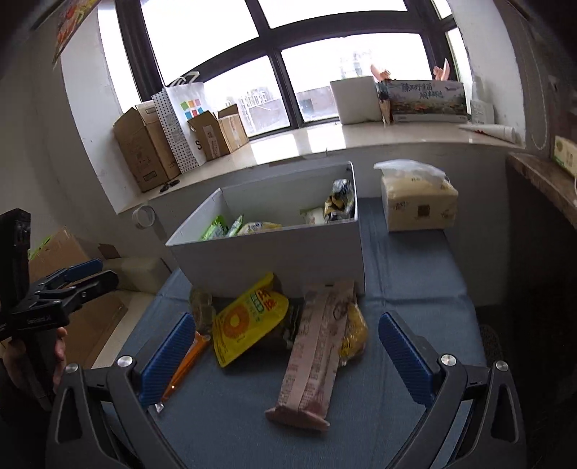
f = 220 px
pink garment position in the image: no pink garment in this image
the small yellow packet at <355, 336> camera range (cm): 22.2
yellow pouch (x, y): <249, 321>
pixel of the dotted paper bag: <180, 123>
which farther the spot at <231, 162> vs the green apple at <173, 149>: no green apple in this image
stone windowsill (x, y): <361, 137>
